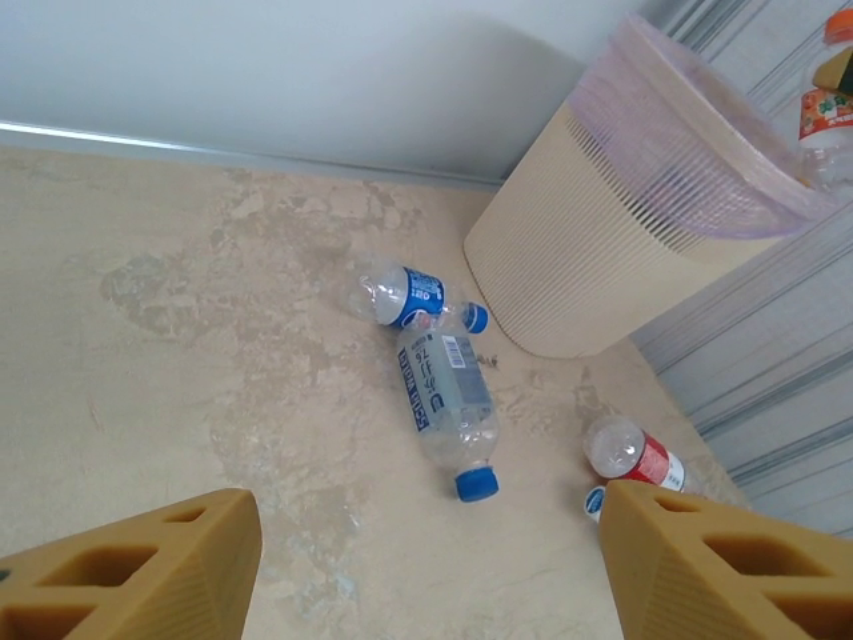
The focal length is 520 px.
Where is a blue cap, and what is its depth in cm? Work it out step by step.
Pixel: (477, 483)
Endpoints: (457, 490), (496, 479)
Span in the image = sqrt((496 - 457)^2 + (490 - 479)^2) = 41 px
Actual span: about 3.2 cm
Depth = focal length * actual span / span in the image = 520 * 3.2 / 41 = 40.6 cm
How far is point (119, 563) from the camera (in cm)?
7.2
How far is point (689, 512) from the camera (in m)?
0.076
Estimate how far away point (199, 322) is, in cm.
40.0
